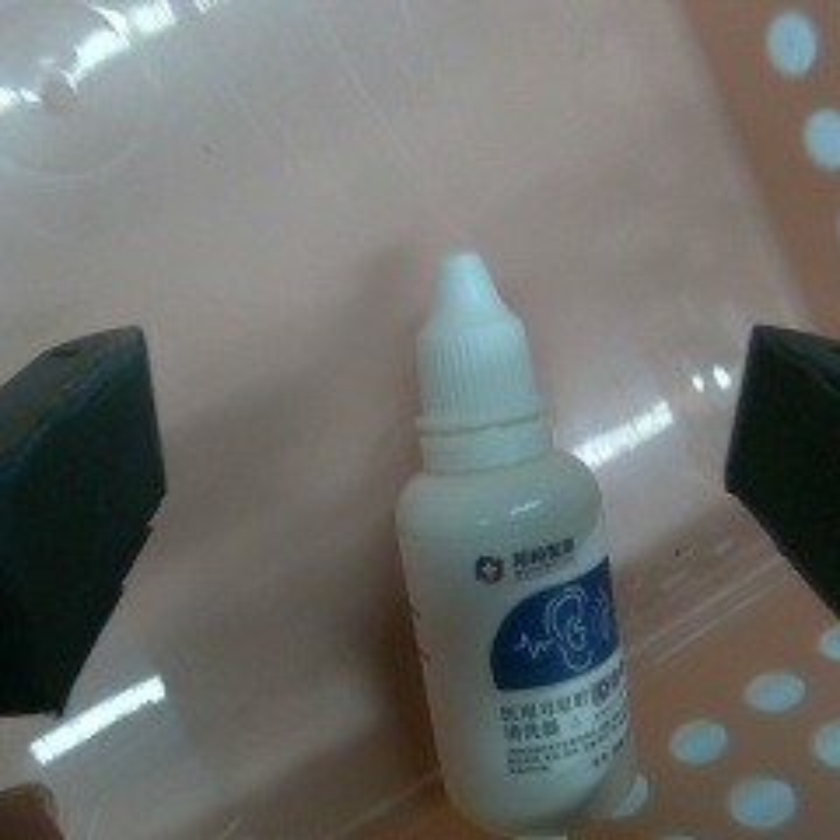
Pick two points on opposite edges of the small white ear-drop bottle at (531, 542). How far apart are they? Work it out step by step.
Real size ≈ 2.8 cm
Edge pixels: (405, 560), (602, 532)
Size in pixels = √((602 − 405)² + (560 − 532)²) = 199 px
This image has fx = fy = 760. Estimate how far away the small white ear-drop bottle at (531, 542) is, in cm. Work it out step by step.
Distance = focal length × real size / size in pixels = 760 × 2.8 / 199 = 10.7 cm
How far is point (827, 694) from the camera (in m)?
0.115
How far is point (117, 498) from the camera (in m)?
0.087
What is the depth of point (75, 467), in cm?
7.8
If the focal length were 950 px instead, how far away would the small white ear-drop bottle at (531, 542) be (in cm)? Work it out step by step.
Distance = focal length × real size / size in pixels = 950 × 2.8 / 199 = 13.4 cm
